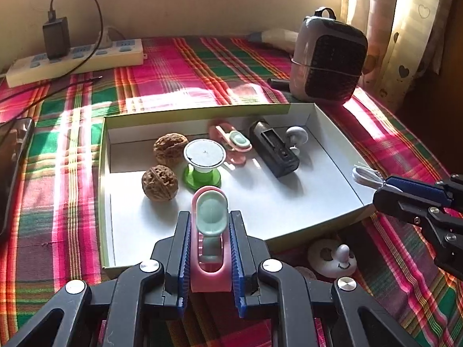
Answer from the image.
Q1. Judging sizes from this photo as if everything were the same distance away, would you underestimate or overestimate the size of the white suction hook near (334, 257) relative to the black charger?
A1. overestimate

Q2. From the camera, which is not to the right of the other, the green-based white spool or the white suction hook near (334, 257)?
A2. the green-based white spool

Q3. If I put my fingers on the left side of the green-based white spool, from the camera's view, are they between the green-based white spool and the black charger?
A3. no

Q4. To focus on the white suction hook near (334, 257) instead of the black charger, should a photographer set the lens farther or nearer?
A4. nearer

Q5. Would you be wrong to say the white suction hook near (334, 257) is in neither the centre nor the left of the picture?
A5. no

